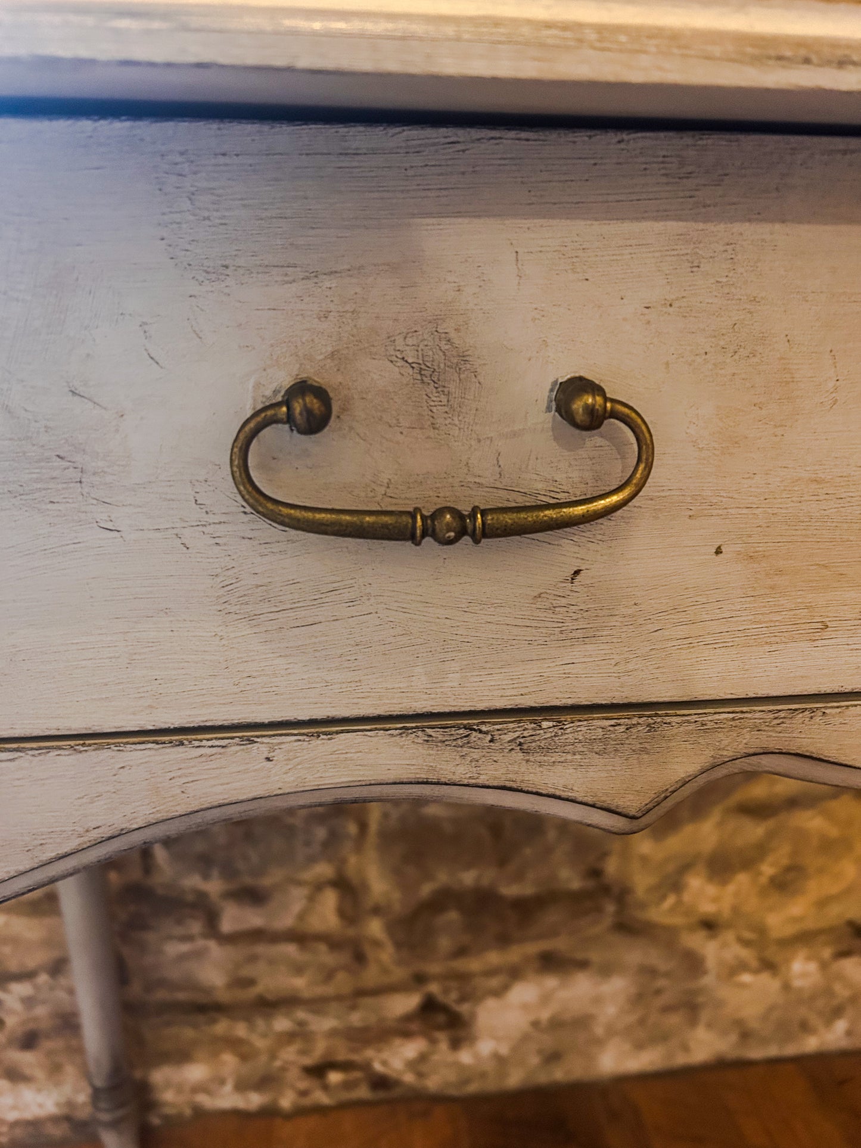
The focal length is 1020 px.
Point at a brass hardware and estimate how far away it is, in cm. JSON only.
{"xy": [444, 520], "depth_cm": 23.6}
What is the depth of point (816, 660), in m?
0.28
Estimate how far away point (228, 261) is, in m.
0.23
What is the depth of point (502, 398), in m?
0.25
